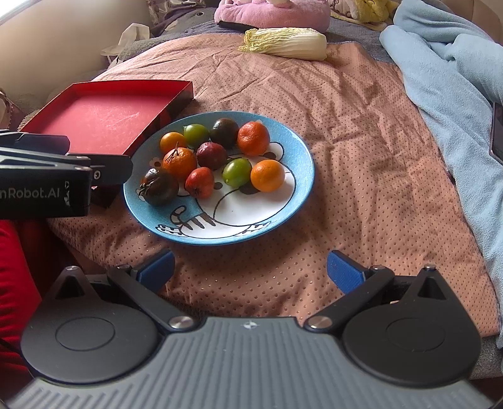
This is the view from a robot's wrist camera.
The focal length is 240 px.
**if the fingers only open to 2 inches, is the orange fruit at (x=268, y=173) too wide for them?**
no

**The orange fruit at (x=268, y=173) needs to end up where the plate at (x=233, y=215) is; how far left/right, up/down and forward/back should it go by the camera's axes? I need it in inches.**
1.3 to the left; 1.6 down; 0.1 back

